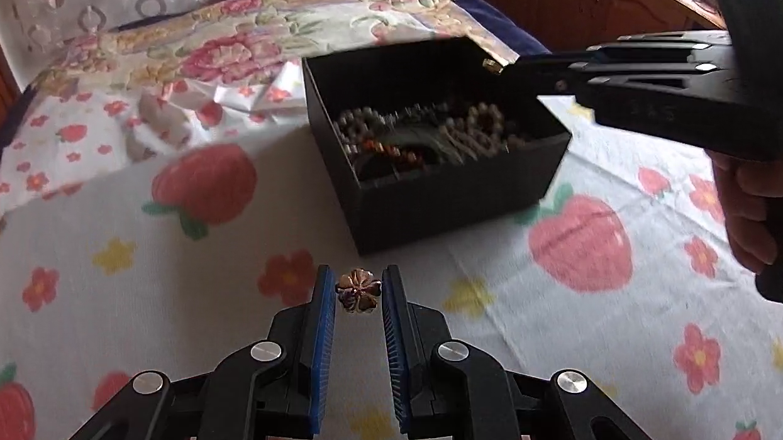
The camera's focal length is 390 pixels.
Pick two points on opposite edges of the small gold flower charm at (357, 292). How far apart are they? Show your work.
True size ≈ 1.6 cm
Opposite edges: (356, 312), (360, 268)
Size in the image = √((360 - 356)² + (312 - 268)²) = 44 px
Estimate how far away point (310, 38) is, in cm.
99.0
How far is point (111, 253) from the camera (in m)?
0.20
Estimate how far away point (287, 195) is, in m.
0.24
